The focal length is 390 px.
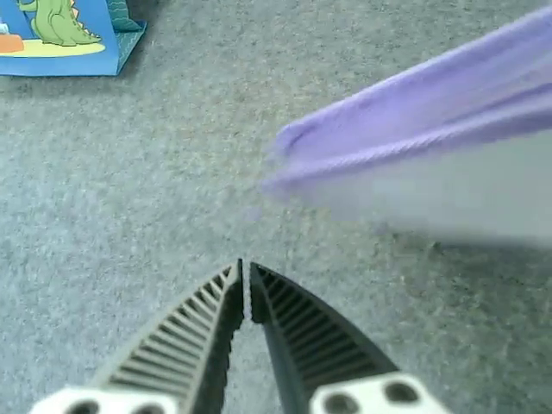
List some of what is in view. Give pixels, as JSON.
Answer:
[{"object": "pouch", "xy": [414, 147]}]

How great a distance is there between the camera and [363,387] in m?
0.073

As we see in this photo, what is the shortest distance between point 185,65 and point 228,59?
0.153 ft

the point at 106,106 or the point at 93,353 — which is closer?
the point at 93,353

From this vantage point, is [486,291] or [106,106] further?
[106,106]

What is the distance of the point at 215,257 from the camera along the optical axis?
326 millimetres

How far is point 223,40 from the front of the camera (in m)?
0.401

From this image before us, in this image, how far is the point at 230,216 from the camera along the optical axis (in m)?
0.335

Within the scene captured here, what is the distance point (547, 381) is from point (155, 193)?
33.1 centimetres

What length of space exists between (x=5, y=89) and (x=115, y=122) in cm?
16.7

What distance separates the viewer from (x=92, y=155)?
389 millimetres

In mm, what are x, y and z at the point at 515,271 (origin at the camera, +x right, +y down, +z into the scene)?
(168, 44, 275)

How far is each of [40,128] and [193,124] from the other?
17.7cm

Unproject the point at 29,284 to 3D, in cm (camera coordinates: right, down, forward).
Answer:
(-22.4, 6.9, 35.6)

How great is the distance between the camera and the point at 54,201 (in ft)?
1.250

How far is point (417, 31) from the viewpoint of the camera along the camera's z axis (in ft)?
1.164

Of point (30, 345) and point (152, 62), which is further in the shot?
point (152, 62)

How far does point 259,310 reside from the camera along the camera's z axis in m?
0.117
